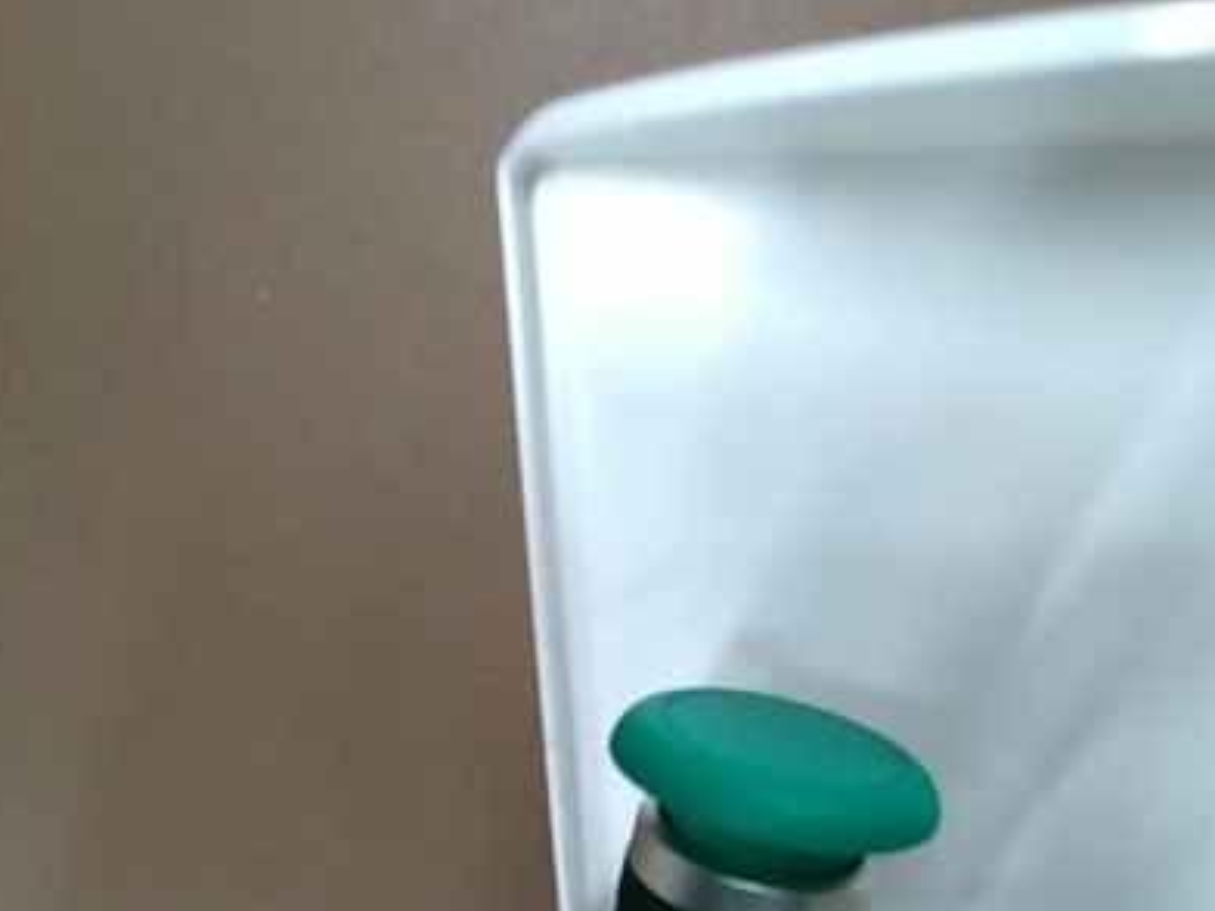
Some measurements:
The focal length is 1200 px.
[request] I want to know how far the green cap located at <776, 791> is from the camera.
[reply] Roughly 13.1 centimetres from the viewpoint.
